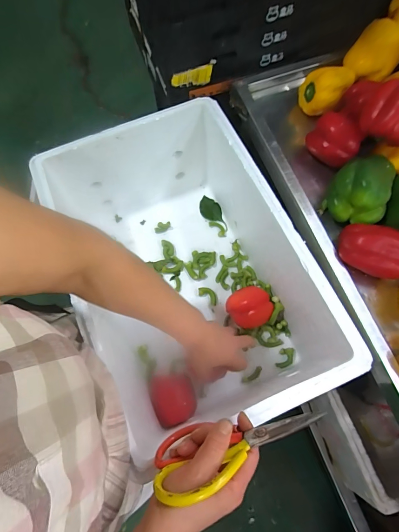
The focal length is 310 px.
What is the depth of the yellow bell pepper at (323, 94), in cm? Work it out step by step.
Opposite edges: (342, 66), (305, 114)
Physical size ≈ 10.7 cm
Size in the image = √((342 − 305)² + (114 − 66)²) = 61 px
Distance = focal length × physical size / size in the image = 310 × 10.7 / 61 = 54.4 cm
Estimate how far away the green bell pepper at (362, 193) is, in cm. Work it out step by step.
Opposite edges: (325, 192), (392, 192)
Physical size ≈ 10.2 cm
Size in the image = 392 − 325 = 67 px
Distance = focal length × physical size / size in the image = 310 × 10.2 / 67 = 47.2 cm
